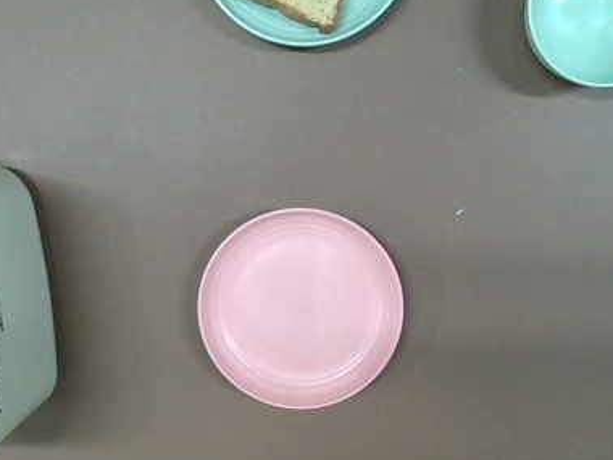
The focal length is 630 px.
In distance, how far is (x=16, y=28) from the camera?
23.53 inches

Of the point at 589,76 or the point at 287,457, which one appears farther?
the point at 287,457

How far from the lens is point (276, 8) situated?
0.588 metres

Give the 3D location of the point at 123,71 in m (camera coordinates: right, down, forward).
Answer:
(-0.175, -0.150, 0.602)

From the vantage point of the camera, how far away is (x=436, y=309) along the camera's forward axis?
2.043ft

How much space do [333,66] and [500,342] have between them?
1.034 ft

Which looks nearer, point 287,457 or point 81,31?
point 81,31

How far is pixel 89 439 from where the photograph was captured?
0.635 metres

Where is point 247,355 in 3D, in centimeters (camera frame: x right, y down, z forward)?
(-6.0, 12.8, 62.5)

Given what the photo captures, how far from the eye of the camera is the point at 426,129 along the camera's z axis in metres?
0.607

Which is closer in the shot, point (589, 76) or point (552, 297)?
point (589, 76)

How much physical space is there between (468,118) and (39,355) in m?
0.461

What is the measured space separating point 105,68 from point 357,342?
362mm

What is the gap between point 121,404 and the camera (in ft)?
2.073

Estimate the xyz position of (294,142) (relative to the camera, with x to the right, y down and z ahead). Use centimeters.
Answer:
(-1.2, -8.2, 60.9)

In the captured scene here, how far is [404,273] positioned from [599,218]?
193 millimetres

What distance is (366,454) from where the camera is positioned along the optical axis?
0.636m

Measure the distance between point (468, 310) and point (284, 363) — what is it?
191 mm

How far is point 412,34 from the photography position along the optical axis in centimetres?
59.9

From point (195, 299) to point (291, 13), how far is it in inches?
11.20

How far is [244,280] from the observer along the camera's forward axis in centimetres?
62.0
